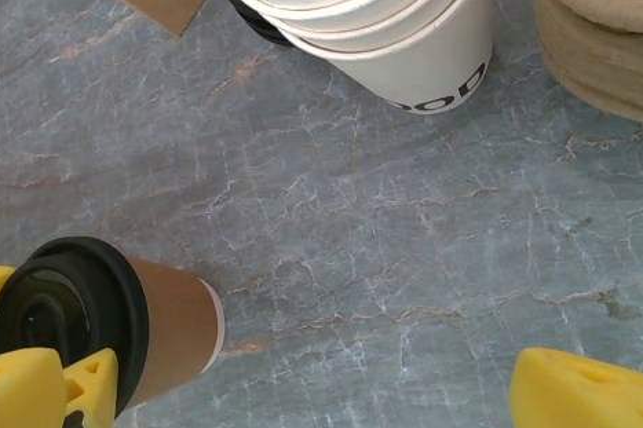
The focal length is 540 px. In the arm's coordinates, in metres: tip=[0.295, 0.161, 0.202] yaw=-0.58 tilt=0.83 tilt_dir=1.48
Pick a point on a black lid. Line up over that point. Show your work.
Black lid: at (73, 302)
Where the gripper would land: (467, 333)
Error right in the picture ~ -0.140 m
Error up in the picture ~ 0.015 m
Picture right, in the arm's axes = (cos(yaw), sin(yaw)) = (cos(-0.58), sin(-0.58)) = (0.836, -0.548)
Picture up, in the arm's axes = (-sin(yaw), cos(yaw)) = (0.548, 0.836)
Move = error right * picture right + error up * picture up = -0.140 * (0.836, -0.548) + 0.015 * (0.548, 0.836) = (-0.109, 0.089) m
New position = tip + move = (0.295, 0.161) + (-0.109, 0.089) = (0.186, 0.250) m
Distance to move = sqrt((-0.109)**2 + 0.089**2) = 0.141 m
Lined up already (within 0.02 m)? 0.141 >= 0.02, so no
